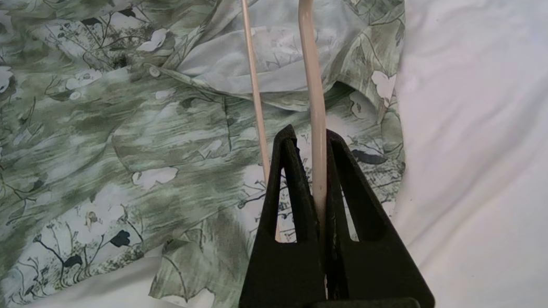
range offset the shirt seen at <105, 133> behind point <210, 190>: 68 millimetres.
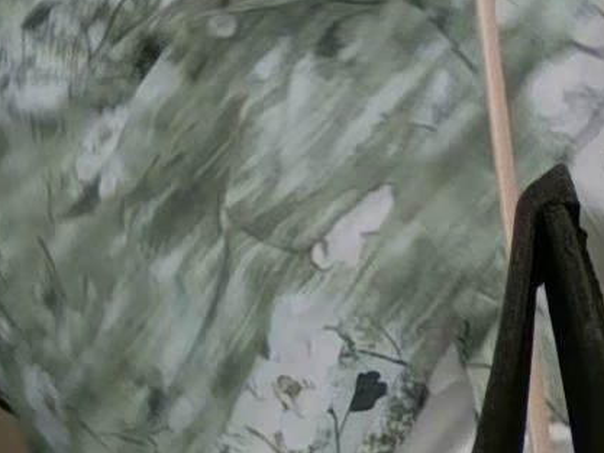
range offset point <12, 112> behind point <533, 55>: 218 millimetres.
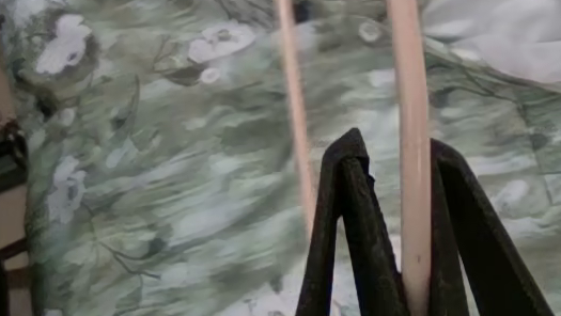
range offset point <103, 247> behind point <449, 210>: 289 millimetres.
